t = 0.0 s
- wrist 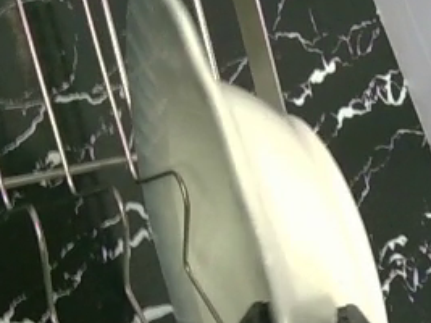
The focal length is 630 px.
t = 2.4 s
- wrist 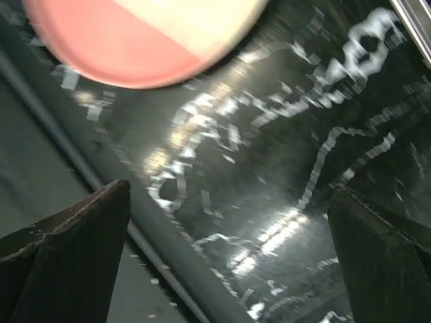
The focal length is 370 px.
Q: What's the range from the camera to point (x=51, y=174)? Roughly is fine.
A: Point (x=51, y=174) sits about 0.31 meters away.
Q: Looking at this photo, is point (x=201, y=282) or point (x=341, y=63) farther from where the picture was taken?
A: Point (x=201, y=282) lies farther out.
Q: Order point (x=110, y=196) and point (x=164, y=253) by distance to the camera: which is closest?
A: Point (x=110, y=196) is the nearer one.
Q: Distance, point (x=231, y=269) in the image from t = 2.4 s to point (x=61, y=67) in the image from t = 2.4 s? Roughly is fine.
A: Roughly 0.21 meters.
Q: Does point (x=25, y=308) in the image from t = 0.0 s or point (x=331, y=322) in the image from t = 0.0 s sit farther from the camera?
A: I'd go with point (x=25, y=308) in the image from t = 0.0 s.
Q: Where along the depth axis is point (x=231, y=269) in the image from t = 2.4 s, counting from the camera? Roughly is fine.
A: That's 0.26 meters.
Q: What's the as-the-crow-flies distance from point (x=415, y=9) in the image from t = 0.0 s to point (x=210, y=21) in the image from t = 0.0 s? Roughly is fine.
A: I'd say 0.17 meters.
